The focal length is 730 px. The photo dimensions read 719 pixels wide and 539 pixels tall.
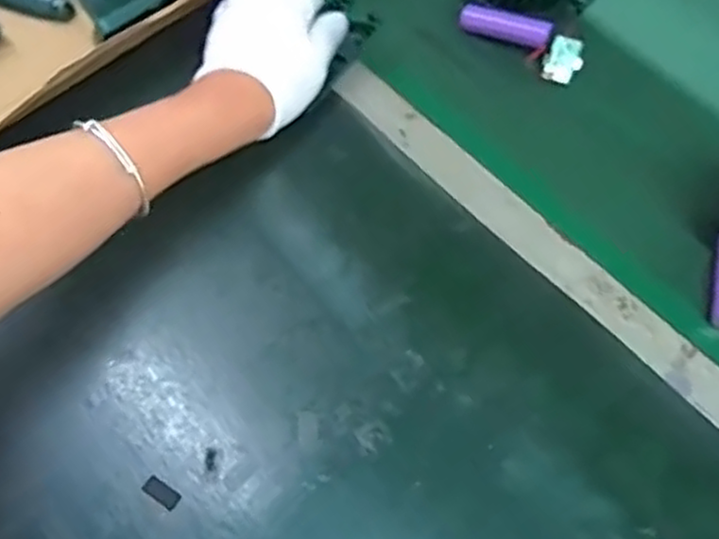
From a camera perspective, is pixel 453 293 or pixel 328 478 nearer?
pixel 328 478

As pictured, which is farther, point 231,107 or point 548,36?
point 548,36

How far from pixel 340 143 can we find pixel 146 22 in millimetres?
156

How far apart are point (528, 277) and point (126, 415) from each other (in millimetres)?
260

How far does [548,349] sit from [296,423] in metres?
0.16

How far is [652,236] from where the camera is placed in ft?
1.73

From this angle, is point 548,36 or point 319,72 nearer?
point 319,72

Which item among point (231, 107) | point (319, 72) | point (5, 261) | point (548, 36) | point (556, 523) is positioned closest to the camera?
point (5, 261)

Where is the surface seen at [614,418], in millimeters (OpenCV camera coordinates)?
(145, 86, 432)

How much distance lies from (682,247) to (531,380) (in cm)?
15.8

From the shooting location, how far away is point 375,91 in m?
0.54

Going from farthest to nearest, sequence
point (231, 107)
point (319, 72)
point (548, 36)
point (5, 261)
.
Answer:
point (548, 36)
point (319, 72)
point (231, 107)
point (5, 261)

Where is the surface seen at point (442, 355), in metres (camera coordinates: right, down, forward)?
(0.049, 0.053, 0.448)

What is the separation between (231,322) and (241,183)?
0.10m

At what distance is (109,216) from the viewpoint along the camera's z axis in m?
0.41

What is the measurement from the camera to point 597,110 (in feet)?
1.84

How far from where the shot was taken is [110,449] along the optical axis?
409 millimetres

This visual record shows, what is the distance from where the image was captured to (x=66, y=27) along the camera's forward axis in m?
0.54

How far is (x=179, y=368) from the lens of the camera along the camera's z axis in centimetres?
43.5

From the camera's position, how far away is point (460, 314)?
1.502 feet

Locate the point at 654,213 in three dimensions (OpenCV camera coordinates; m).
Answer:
(0.201, -0.037, 0.532)

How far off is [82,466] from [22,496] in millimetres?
37

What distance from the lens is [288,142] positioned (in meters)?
0.52
